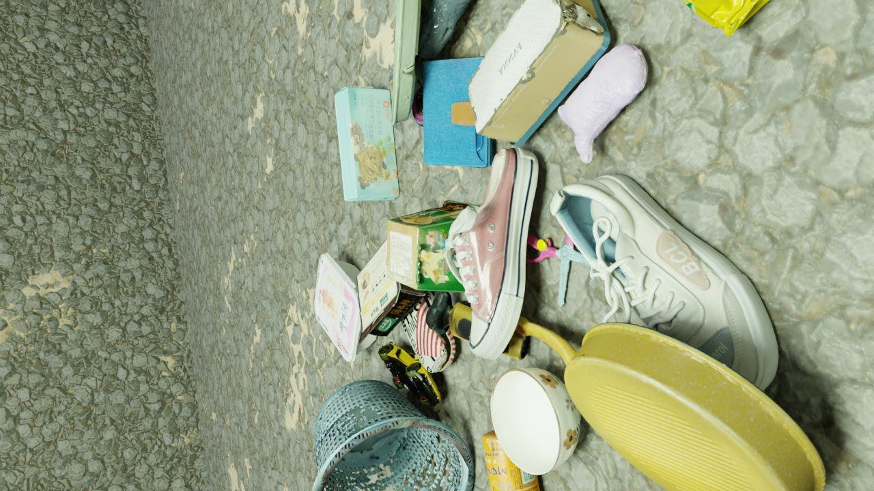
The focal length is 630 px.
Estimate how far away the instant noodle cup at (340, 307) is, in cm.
109.8
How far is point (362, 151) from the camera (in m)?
0.951
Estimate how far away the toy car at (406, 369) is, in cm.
93.7
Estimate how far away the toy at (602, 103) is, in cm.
59.6
